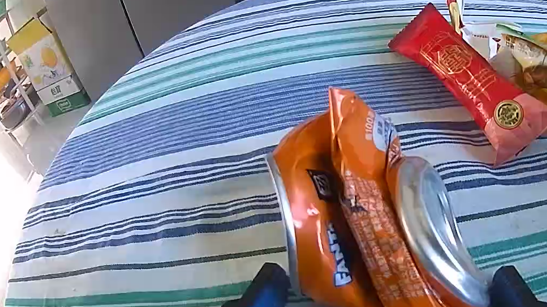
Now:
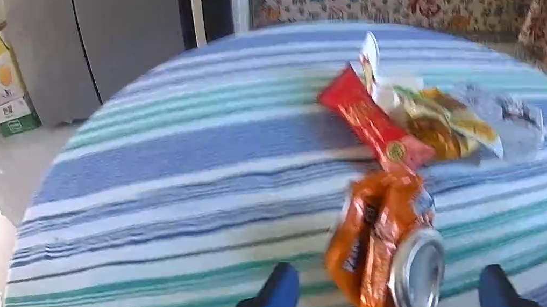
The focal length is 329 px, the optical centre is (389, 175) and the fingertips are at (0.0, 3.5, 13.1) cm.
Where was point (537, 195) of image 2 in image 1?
out of view
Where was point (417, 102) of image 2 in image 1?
[533, 48]
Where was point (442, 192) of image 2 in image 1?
out of view
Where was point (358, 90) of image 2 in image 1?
[447, 33]
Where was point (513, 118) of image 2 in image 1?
out of view
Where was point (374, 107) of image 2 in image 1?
[472, 53]
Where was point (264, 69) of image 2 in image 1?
[324, 18]
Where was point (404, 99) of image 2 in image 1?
[514, 42]
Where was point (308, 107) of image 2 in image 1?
[380, 57]
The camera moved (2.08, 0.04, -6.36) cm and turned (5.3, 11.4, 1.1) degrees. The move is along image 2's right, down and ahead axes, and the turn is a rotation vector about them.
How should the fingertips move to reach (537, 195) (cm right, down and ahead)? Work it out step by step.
Same point in image 1: out of view, so can't triangulate
Depth by eye ≈ 22.9 cm
Right of the camera ≈ 11.1 cm
Down from the camera ≈ 1.5 cm
Offset = (right, down, depth) − fingertips = (11.1, 1.5, 22.9) − (0.0, 3.5, 13.1) = (11.1, -2.0, 9.8) cm
Between the fingers? no
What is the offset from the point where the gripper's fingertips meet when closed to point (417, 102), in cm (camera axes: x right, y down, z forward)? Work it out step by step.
Same point in image 1: (533, 48)
Lens distortion: too large to triangulate
Depth by eye ≈ 22.8 cm
Right of the camera = (x − centre x) × depth / focal length = (417 − 389) × 22.8 / 329 = 1.9 cm
Down from the camera = (y − centre y) × depth / focal length = (102 − 175) × 22.8 / 329 = -5.1 cm
Offset = (right, down, depth) − fingertips = (1.9, -5.1, 22.8) − (0.0, 3.5, 13.1) = (1.9, -8.6, 9.7) cm
Between the fingers? no
